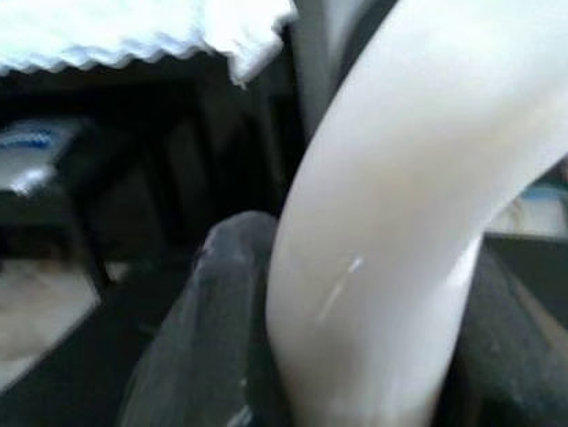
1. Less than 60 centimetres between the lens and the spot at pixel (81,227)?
nope
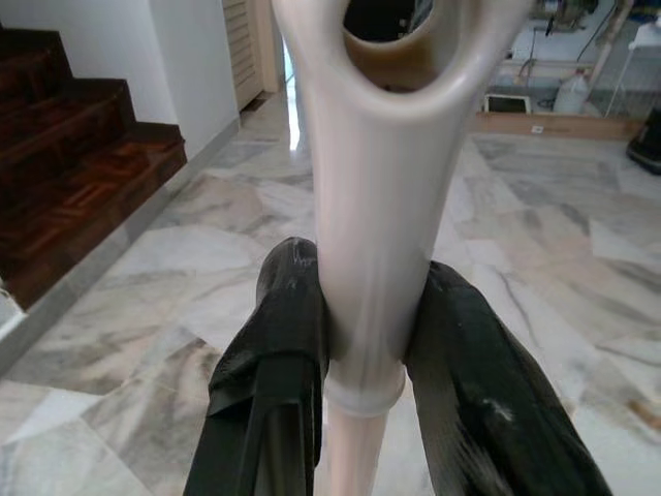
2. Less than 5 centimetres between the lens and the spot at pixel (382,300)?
nope
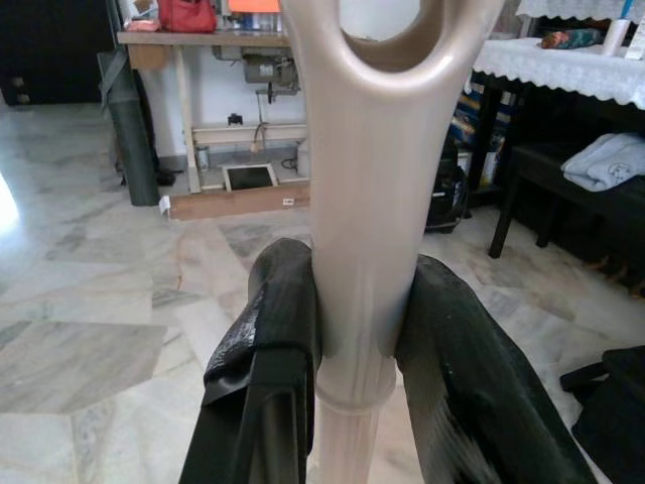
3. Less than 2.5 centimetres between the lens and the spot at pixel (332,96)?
nope
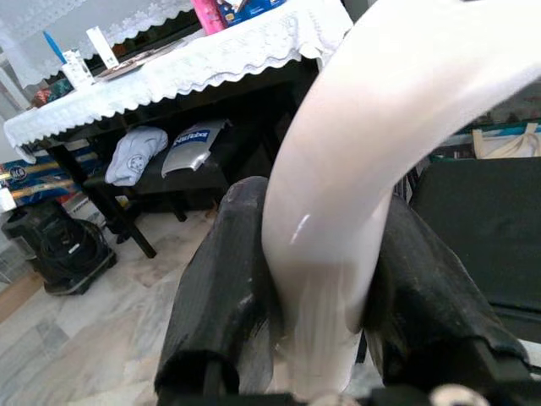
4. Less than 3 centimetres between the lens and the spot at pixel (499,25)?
nope
